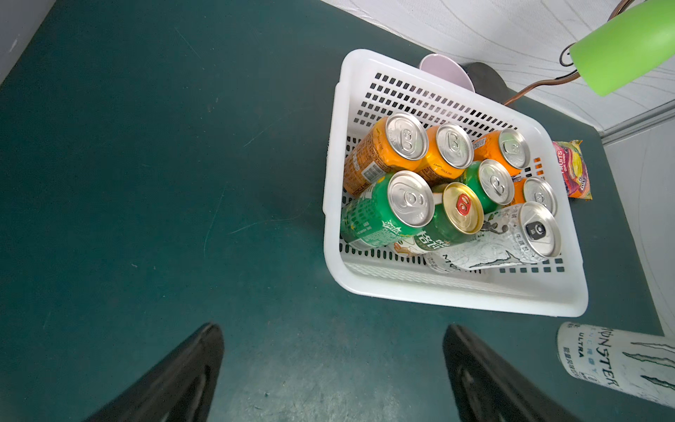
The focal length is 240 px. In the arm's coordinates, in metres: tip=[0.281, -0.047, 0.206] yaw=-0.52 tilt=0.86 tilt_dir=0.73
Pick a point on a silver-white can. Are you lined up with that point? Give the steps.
Silver-white can: pixel (516, 238)
Where the gripper would land, going straight down: (277, 308)
Offset right in the picture ≈ 0.203 m
Offset up in the picture ≈ 0.060 m
Picture right, in the arm's axes = (cos(yaw), sin(yaw)) = (cos(-0.52), sin(-0.52)) = (0.868, -0.497)
Picture up, in the arm's axes = (-sin(yaw), cos(yaw)) = (0.497, 0.868)
Move = offset right × picture right + offset up × picture up = 0.203 × (0.868, -0.497) + 0.060 × (0.497, 0.868) = (0.206, -0.049) m
Goal = tip + move = (0.281, -0.047) + (0.206, -0.049) = (0.487, -0.096) m
Length of the move = √(0.206² + (-0.049)²) = 0.212 m
Lined up (within 0.02 m)? 0.212 ≥ 0.02, so no
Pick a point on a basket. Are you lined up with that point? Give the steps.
Basket: pixel (380, 87)
Where the gripper would land, going straight down: (277, 308)
Offset right in the picture ≈ 0.111 m
Offset up in the picture ≈ 0.261 m
Picture right, in the arm's axes = (cos(yaw), sin(yaw)) = (cos(-0.52), sin(-0.52)) = (0.868, -0.497)
Picture up, in the arm's axes = (-sin(yaw), cos(yaw)) = (0.497, 0.868)
Move = offset right × picture right + offset up × picture up = 0.111 × (0.868, -0.497) + 0.261 × (0.497, 0.868) = (0.226, 0.171) m
Goal = tip + move = (0.281, -0.047) + (0.226, 0.171) = (0.507, 0.124) m
Length of the move = √(0.226² + 0.171²) = 0.283 m
Lined up (within 0.02 m)? 0.283 ≥ 0.02, so no
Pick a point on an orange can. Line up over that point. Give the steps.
Orange can: pixel (502, 145)
Where the gripper would land, going straight down: (277, 308)
Offset right in the picture ≈ 0.254 m
Offset up in the picture ≈ 0.178 m
Picture right, in the arm's axes = (cos(yaw), sin(yaw)) = (cos(-0.52), sin(-0.52)) = (0.868, -0.497)
Picture up, in the arm's axes = (-sin(yaw), cos(yaw)) = (0.497, 0.868)
Move = offset right × picture right + offset up × picture up = 0.254 × (0.868, -0.497) + 0.178 × (0.497, 0.868) = (0.309, 0.028) m
Goal = tip + move = (0.281, -0.047) + (0.309, 0.028) = (0.590, -0.019) m
Length of the move = √(0.309² + 0.028²) = 0.310 m
Lined up already (within 0.02 m)? 0.310 ≥ 0.02, so no
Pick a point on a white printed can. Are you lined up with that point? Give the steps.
White printed can: pixel (610, 350)
Where the gripper would land, going straight down: (277, 308)
Offset right in the picture ≈ 0.429 m
Offset up in the picture ≈ -0.057 m
Picture right, in the arm's axes = (cos(yaw), sin(yaw)) = (cos(-0.52), sin(-0.52)) = (0.868, -0.497)
Picture up, in the arm's axes = (-sin(yaw), cos(yaw)) = (0.497, 0.868)
Move = offset right × picture right + offset up × picture up = 0.429 × (0.868, -0.497) + (-0.057) × (0.497, 0.868) = (0.344, -0.263) m
Goal = tip + move = (0.281, -0.047) + (0.344, -0.263) = (0.625, -0.310) m
Length of the move = √(0.344² + (-0.263)²) = 0.433 m
Lined up (within 0.02 m)? 0.433 ≥ 0.02, so no
